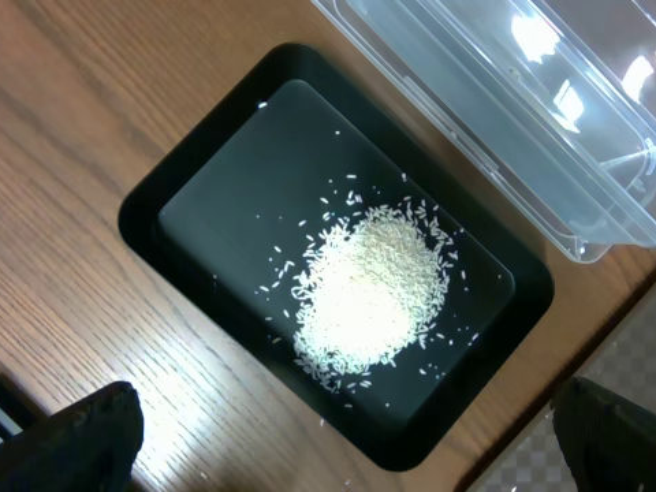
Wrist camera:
Estimate how far from the lens the surface at <550, 178> is. [centimetres] 30.9
Which of the surface at <116, 429> and the surface at <622, 133> is at the greater distance from the camera? surface at <622, 133>
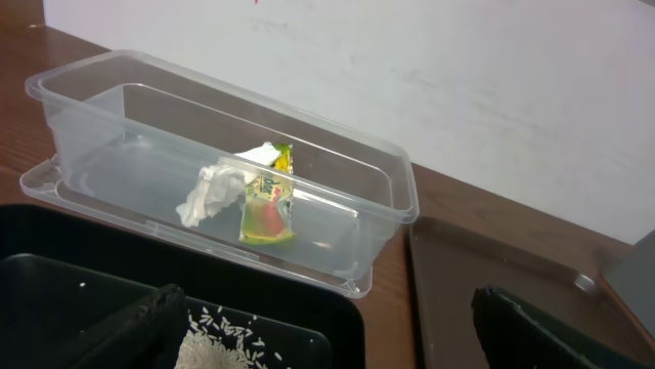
Estimate how far from the lens the surface at <572, 260> is. [centimetres] 52.4
Which of the surface at <306, 216> and the surface at <582, 40> is at the greater distance from the camera? surface at <582, 40>
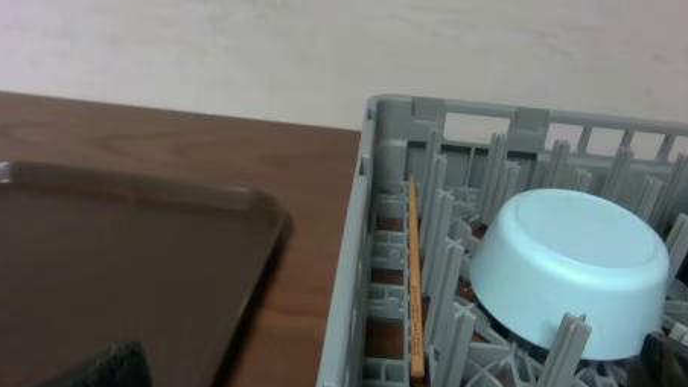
Estimate how far from the lens the surface at <566, 145> is. [centimetres] 43.4
Which of the surface at <554, 256> and the surface at <573, 0> is at the greater distance from the camera? surface at <573, 0>
